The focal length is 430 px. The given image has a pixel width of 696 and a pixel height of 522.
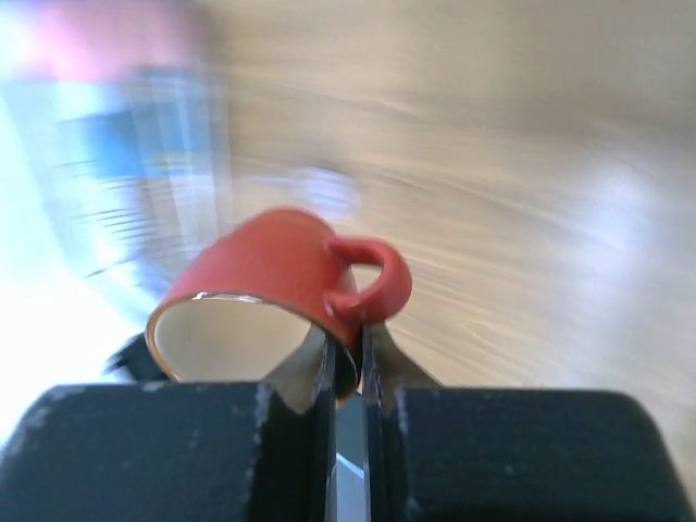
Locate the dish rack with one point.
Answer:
(132, 185)

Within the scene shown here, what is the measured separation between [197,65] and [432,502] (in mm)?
491

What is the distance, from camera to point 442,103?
31.1 cm

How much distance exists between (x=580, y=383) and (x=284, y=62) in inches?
14.77

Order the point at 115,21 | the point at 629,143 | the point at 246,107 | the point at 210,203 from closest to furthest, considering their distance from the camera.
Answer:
the point at 629,143 → the point at 115,21 → the point at 246,107 → the point at 210,203

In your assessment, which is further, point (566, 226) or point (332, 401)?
point (566, 226)

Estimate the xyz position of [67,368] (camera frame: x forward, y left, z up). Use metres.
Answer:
(0.794, 0.538, -0.196)

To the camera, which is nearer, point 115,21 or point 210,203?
point 115,21

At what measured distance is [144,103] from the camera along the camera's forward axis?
426mm

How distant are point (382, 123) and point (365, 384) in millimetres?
298

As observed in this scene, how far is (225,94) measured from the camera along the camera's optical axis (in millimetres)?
479

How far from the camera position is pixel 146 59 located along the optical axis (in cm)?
39.9

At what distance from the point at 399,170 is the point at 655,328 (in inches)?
8.32

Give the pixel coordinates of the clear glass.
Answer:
(326,190)

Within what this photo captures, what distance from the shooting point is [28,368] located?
744mm

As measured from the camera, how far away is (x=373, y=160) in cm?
36.8

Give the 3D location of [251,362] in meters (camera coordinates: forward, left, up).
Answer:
(0.158, 0.038, -0.037)

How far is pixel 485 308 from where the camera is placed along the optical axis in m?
0.34

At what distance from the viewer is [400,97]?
1.092 ft
